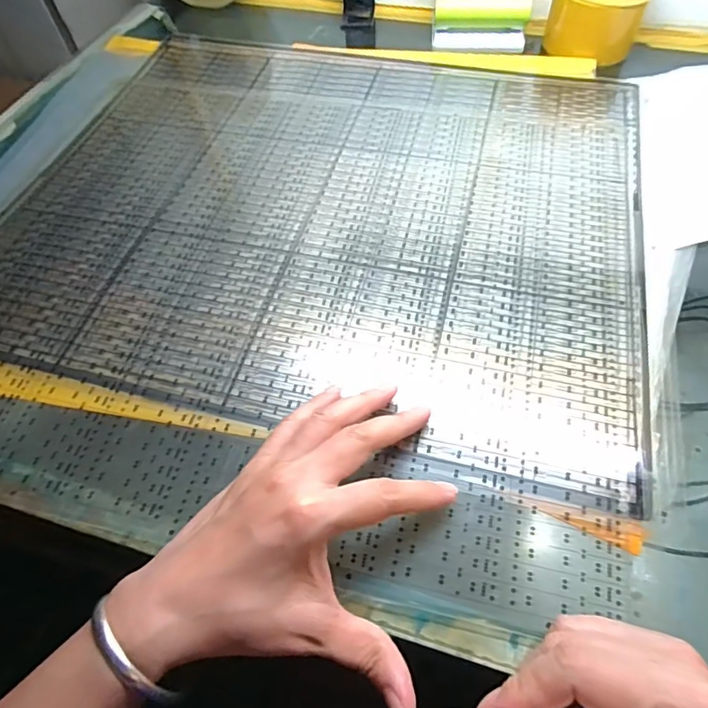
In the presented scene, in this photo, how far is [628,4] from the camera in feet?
1.554

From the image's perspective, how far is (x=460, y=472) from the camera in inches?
10.71

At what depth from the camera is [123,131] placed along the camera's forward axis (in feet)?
1.591

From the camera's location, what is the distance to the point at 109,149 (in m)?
0.469

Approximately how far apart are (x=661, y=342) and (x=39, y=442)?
0.399 metres

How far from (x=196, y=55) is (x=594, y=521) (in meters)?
0.602

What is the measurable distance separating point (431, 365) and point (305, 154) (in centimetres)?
24.7

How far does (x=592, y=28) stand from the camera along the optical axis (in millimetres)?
496

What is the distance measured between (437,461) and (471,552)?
51 millimetres

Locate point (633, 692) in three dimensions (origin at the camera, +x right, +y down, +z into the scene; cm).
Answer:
(9.8, 11.8, 16.6)

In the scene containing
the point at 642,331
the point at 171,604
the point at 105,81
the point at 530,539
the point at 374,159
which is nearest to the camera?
the point at 171,604

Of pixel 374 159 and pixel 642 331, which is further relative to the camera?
pixel 374 159

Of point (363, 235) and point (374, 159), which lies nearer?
point (363, 235)

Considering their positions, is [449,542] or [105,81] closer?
[449,542]

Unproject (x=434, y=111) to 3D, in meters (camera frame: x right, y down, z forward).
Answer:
(0.078, -0.234, 0.469)

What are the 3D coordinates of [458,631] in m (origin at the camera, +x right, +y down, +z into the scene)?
(0.052, 0.137, 0.239)

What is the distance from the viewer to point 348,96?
0.491 m

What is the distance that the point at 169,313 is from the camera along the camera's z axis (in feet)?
1.140

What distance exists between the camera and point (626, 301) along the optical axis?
1.076 ft

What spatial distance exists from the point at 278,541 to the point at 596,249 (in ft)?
0.996

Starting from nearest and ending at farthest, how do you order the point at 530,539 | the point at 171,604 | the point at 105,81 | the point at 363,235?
the point at 171,604 → the point at 530,539 → the point at 363,235 → the point at 105,81

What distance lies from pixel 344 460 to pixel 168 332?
170mm

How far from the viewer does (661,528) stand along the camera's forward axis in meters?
0.423
